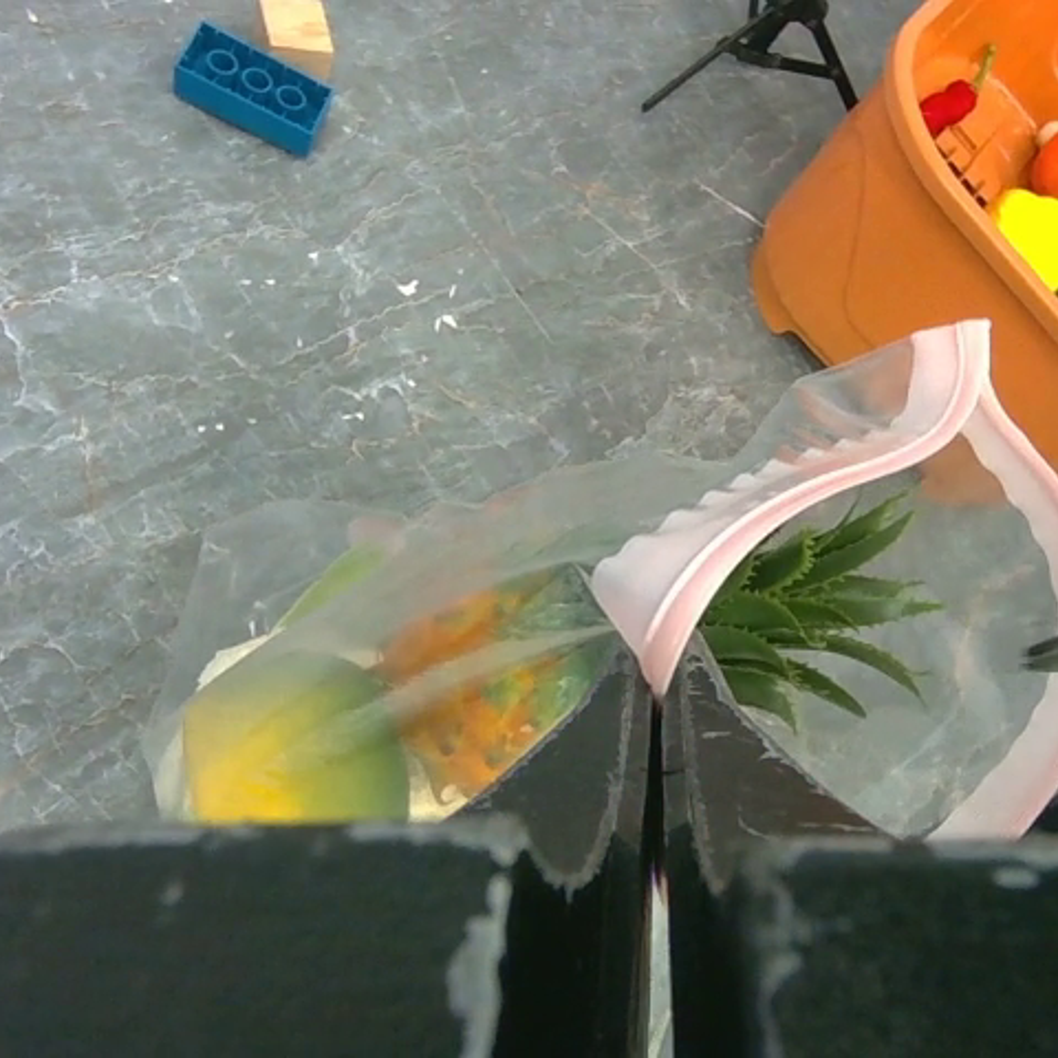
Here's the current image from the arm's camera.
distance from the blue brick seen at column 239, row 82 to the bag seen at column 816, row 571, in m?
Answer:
Roughly 0.382 meters.
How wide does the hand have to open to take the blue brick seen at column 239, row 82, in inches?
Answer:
About 1.5 inches.
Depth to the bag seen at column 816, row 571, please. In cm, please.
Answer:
It's roughly 24.1 centimeters from the lens.
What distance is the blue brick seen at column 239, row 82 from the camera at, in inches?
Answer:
Approximately 17.4 inches.
